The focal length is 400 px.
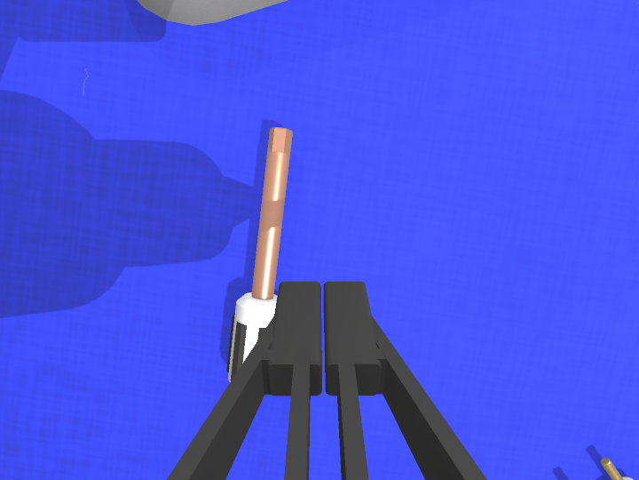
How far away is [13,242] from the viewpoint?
0.590 feet

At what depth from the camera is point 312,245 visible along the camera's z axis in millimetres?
181

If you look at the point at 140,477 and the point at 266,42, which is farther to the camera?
the point at 140,477

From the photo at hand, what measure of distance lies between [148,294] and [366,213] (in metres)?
0.107

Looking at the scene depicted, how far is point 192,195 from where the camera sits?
178 mm

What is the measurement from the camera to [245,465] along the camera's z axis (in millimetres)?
192

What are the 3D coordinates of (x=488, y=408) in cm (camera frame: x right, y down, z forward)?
(8.1, 8.1, 19.0)

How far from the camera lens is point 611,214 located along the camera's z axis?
0.592 feet

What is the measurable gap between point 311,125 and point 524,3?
0.346 ft

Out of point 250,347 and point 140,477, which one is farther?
point 140,477

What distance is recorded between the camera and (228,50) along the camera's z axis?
0.172 meters

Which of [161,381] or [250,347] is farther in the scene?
[161,381]

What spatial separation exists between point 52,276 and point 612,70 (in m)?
0.267

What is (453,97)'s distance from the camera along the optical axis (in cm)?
17.5

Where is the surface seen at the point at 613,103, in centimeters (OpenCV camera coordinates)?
(13.0, -6.0, 17.5)

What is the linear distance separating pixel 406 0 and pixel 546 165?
9.5 centimetres

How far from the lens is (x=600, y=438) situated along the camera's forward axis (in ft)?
0.630
